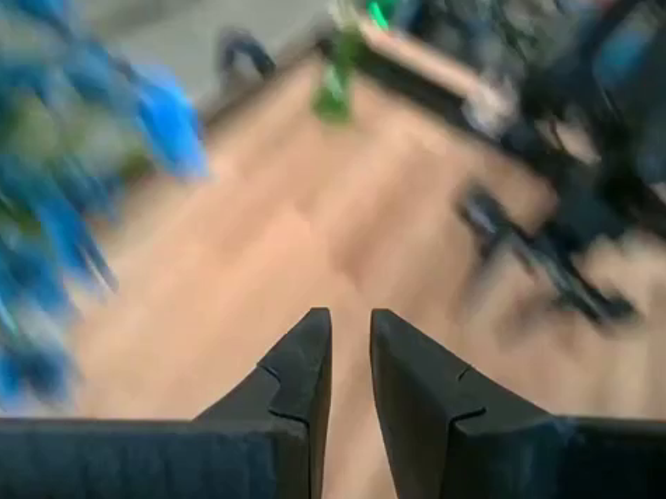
<question>Find the distance between the surface at x=246, y=229 and the surface at x=275, y=188. [inches] No need to be exact. Just the number.</question>
<answer>3</answer>
<question>How far away from the viewer does the surface at x=232, y=314 sit, in inches? No need to be exact. Just the number.</question>
<answer>18</answer>
<question>What's the depth to the surface at x=246, y=229, in inches? No need to be exact. Just the number.</question>
<answer>21</answer>
<question>How far into the scene is the surface at x=241, y=258, counting from the camera, in inches? No need to be exact. Just the number.</question>
<answer>20</answer>
<question>The surface at x=204, y=213 is how far from the surface at x=366, y=394, in inches? No need to be exact. Just the number.</question>
<answer>11</answer>
<question>Find the distance between the surface at x=275, y=188 and the camera. [inches] No need to be exact. Just the number.</question>
<answer>23</answer>
<question>What distance separates the surface at x=204, y=213 from the camera, in inches? No need to be exact. Just the number.</question>
<answer>21</answer>
<question>Give an estimate of the distance between the surface at x=128, y=348 and the surface at x=232, y=314. [inches] No need to be exact. Just the number.</question>
<answer>4</answer>
